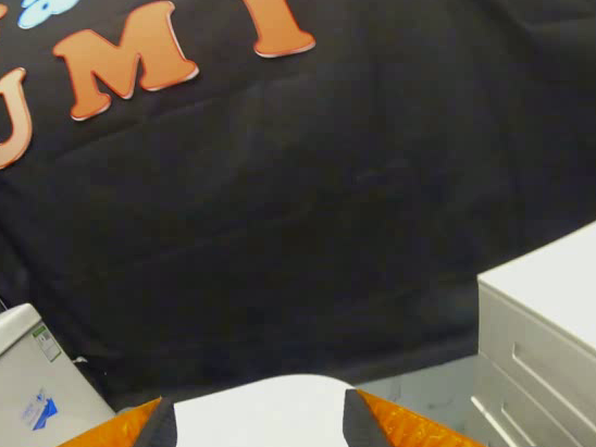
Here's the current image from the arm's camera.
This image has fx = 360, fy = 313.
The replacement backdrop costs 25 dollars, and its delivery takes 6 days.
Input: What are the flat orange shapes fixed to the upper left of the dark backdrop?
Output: Decorative letters
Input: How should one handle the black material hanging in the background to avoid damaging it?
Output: Gently, without pulling or snagging it.
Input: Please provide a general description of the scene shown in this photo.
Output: A large dark backdrop fills most of the view, with decorative characters attached near its upper left. Pale objects stand along the lower part of the scene, including a boxy one at the right and a rounded surface at the bottom centre. Parts of the gripper are visible along the bottom edge.
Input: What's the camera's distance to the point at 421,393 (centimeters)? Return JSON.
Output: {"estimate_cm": 98.3}
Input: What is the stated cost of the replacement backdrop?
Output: 25 dollars
